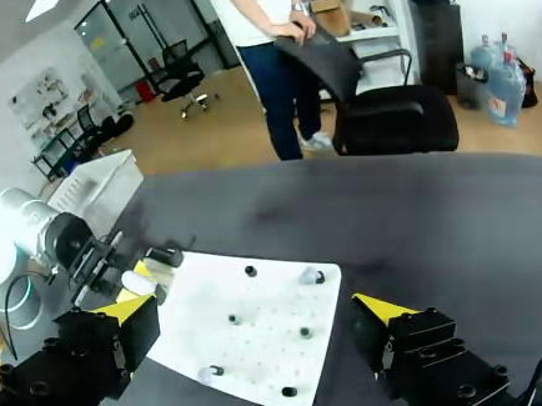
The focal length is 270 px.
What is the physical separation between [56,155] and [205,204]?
392.7cm

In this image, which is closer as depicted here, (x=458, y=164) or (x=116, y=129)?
(x=458, y=164)

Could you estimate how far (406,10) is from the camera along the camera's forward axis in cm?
129.1

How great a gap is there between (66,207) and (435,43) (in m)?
2.174

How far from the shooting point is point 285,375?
210 millimetres

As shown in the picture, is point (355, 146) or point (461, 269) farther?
point (355, 146)

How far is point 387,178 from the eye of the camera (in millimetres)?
331

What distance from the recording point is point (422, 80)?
158.2 centimetres

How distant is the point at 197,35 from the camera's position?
3312 millimetres

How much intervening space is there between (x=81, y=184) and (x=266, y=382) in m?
0.795

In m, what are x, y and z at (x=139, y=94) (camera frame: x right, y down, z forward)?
(-2.366, -1.986, 4.082)

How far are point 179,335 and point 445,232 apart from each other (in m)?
0.331

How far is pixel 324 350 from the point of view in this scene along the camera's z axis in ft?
0.709

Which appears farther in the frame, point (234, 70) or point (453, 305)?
point (234, 70)

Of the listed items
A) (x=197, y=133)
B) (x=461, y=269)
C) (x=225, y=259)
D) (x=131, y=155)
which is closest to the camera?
(x=461, y=269)

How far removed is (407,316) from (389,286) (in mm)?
187

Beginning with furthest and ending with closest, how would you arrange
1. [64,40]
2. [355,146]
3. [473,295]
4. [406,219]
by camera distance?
1. [64,40]
2. [355,146]
3. [406,219]
4. [473,295]

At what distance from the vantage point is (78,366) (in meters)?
0.044

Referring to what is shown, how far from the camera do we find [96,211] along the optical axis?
1.513 ft

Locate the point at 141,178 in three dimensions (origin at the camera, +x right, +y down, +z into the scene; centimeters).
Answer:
(-30.9, -6.1, 58.1)

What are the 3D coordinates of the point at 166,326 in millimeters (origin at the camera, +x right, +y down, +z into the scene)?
(-130, 155, 288)

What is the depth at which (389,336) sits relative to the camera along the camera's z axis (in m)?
0.068

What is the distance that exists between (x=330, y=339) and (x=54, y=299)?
576mm
